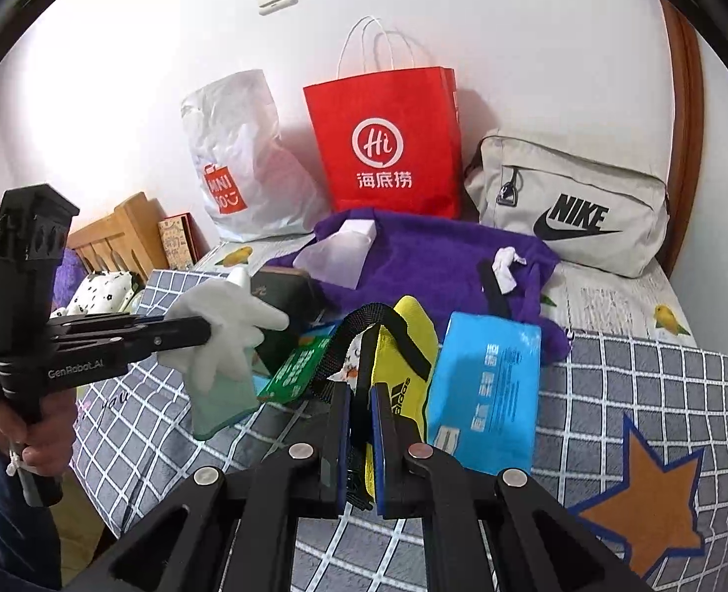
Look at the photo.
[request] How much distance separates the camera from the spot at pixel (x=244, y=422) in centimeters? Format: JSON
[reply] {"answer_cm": 27.4}
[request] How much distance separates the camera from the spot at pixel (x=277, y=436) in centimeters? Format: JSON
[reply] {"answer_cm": 25.8}
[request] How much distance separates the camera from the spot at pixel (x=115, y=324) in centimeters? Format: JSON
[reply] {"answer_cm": 16.0}
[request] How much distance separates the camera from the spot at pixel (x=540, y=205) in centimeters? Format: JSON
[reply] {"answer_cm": 37.4}
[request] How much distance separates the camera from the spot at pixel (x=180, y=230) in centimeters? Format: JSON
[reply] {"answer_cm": 82.9}
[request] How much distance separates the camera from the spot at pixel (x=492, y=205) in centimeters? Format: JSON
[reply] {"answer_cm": 42.4}
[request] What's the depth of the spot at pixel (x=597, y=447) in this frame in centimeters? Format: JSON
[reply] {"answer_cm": 18.8}
